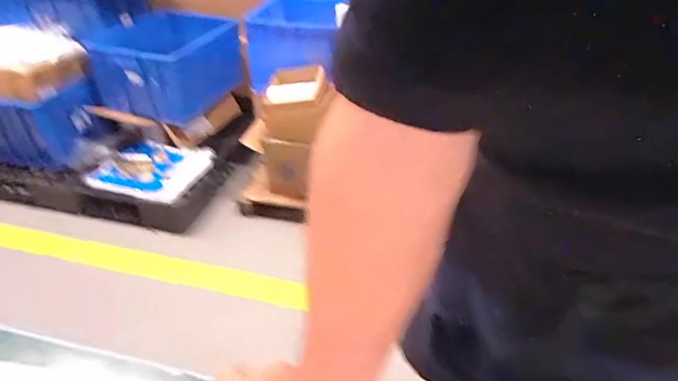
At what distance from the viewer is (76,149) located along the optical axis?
171.6cm

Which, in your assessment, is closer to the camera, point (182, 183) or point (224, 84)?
point (182, 183)

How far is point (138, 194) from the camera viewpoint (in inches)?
61.74

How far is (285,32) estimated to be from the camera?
4.974 feet

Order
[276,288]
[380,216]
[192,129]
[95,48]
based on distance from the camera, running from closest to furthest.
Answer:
[380,216], [276,288], [95,48], [192,129]

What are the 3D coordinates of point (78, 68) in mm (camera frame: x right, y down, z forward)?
(-981, -460, 1639)

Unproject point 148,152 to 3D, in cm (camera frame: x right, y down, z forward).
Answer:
(-75.3, -14.8, 171.7)

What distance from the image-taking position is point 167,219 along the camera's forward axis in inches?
64.63

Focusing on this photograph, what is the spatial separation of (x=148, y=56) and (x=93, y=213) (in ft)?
2.052

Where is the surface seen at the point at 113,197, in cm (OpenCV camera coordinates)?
(-83.1, 2.5, 160.5)

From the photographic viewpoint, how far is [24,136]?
5.344ft

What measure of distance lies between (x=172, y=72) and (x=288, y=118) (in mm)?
645

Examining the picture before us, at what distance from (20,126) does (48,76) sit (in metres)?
0.217

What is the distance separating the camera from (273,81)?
1576mm

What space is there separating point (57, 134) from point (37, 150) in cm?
9.5

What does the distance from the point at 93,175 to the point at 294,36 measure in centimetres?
89.2

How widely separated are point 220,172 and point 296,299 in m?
0.642

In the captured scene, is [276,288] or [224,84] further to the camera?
[224,84]

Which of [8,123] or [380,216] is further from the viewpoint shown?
[8,123]

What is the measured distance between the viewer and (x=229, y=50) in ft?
6.052

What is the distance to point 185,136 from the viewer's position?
6.107 ft

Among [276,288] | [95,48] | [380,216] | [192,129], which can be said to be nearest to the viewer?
[380,216]

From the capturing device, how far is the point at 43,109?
162.0 cm
